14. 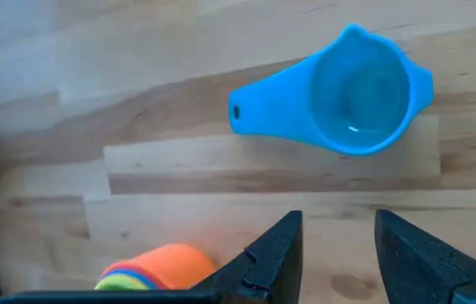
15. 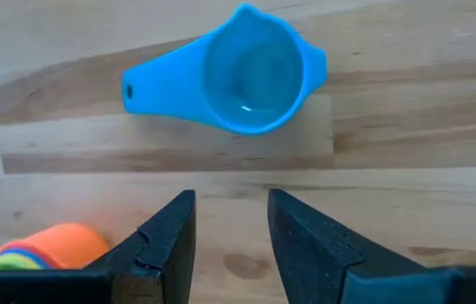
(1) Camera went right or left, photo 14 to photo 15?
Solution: Right
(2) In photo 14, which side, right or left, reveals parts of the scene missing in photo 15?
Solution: Left
